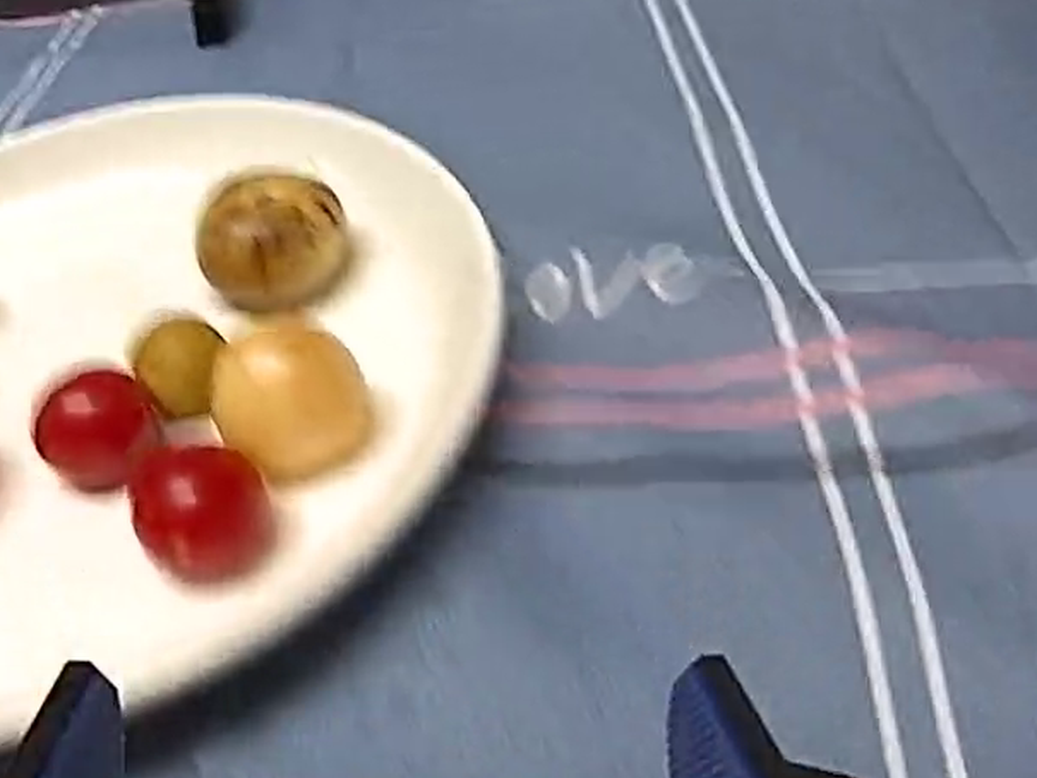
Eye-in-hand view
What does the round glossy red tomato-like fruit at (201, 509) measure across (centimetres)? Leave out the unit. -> 3.2
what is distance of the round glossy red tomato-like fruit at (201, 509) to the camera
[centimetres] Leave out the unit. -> 22.9
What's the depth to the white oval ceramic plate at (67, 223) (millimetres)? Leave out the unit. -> 358
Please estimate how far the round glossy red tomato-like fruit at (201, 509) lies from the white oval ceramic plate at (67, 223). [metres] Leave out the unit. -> 0.173
